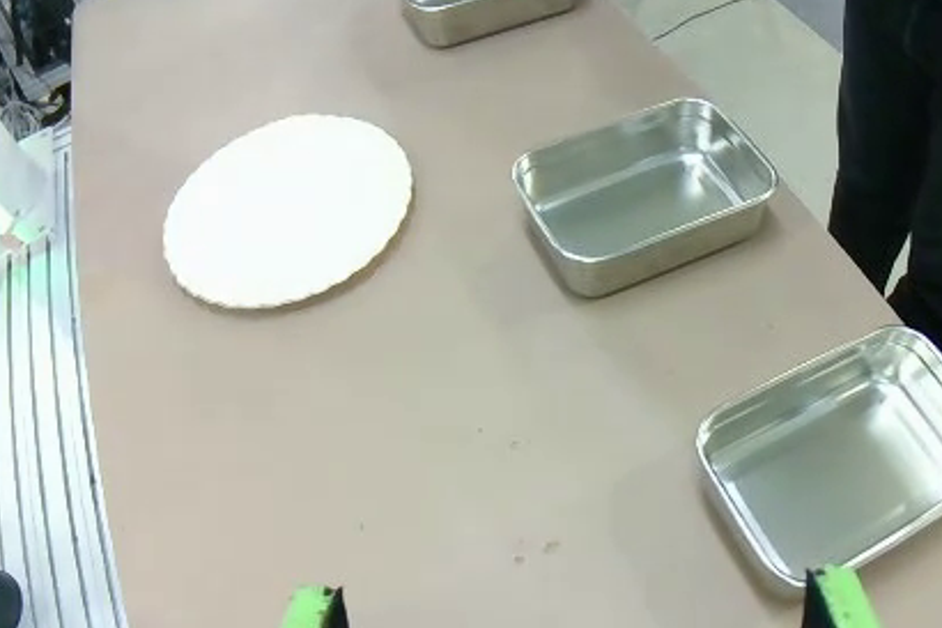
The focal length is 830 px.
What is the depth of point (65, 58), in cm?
215.1
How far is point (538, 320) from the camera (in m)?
0.607
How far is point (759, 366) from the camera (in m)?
0.572
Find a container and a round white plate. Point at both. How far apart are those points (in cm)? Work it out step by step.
Container: at (630, 201), depth ≈ 66.2 cm
Round white plate: at (292, 208), depth ≈ 68.5 cm
Difference across the image ≈ 28.5 cm
Depth difference = 68.5 - 66.2 = 2.3 cm
Distance = sqrt(difference across the image^2 + depth difference^2) = sqrt(28.5^2 + 2.3^2) = 28.6 cm
